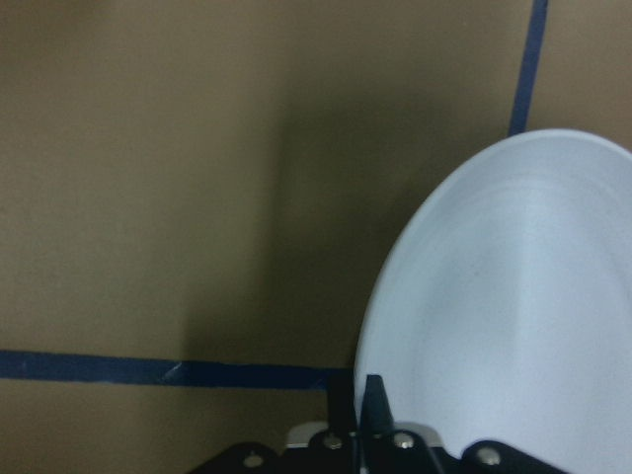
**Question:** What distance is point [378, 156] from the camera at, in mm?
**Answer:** 200 millimetres

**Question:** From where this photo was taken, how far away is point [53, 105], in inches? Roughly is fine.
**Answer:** 6 inches

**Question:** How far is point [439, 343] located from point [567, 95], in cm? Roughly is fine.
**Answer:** 14 centimetres

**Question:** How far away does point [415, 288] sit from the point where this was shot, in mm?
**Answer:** 193 millimetres

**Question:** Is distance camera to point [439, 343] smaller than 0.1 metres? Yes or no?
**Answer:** no

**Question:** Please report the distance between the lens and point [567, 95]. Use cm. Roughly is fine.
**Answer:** 23 centimetres

